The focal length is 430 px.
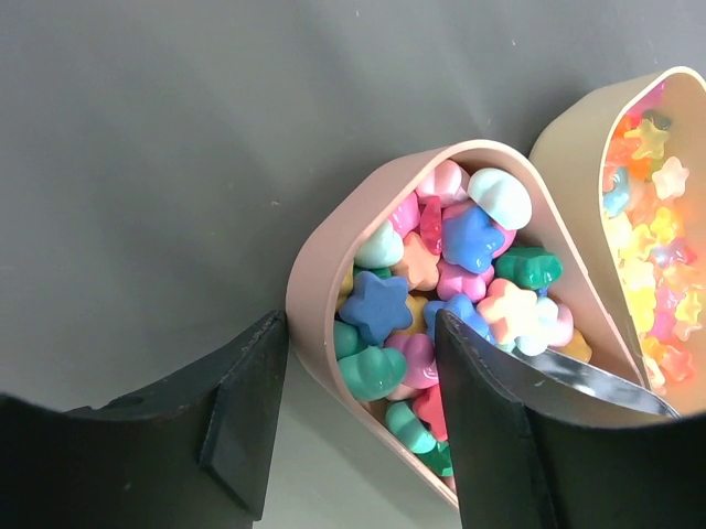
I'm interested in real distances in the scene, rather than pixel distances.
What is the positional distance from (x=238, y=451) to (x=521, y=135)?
0.182 m

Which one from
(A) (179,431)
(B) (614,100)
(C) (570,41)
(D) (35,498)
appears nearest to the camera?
(D) (35,498)

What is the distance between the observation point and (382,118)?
16.4cm

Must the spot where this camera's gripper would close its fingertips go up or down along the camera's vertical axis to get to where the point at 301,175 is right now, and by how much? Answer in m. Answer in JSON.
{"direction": "up", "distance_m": 0.051}

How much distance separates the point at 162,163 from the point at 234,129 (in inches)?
0.98

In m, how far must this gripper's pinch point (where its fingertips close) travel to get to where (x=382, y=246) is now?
0.028

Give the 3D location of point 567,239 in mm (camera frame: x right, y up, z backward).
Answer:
(77, 9, -158)

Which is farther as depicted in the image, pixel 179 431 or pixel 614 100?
pixel 614 100

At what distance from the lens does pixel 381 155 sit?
0.166m

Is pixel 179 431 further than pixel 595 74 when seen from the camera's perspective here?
No

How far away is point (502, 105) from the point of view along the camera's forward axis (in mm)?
194

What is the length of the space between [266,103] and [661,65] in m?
0.246

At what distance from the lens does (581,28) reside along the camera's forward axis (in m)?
0.214

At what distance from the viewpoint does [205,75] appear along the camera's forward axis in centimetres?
13.2

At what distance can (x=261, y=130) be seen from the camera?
142 mm

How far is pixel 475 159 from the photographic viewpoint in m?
0.146

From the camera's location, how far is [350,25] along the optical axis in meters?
0.153

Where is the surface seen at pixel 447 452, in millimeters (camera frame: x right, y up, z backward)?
(34, -72, -165)

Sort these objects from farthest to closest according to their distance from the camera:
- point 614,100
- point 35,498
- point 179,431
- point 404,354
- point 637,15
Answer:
point 637,15 > point 614,100 > point 404,354 > point 179,431 > point 35,498

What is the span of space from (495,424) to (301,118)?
0.115m

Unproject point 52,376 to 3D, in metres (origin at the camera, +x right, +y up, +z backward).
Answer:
(-0.087, -0.032, -0.121)

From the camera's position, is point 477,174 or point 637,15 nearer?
point 477,174

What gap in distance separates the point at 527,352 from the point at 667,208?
134 mm

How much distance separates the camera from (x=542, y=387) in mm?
81

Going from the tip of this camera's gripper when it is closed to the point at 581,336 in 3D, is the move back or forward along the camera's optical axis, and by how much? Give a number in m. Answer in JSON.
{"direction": "forward", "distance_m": 0.043}

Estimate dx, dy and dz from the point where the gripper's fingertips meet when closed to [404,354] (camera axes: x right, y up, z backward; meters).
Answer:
(0.015, -0.012, 0.000)

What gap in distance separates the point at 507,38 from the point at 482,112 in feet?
0.121
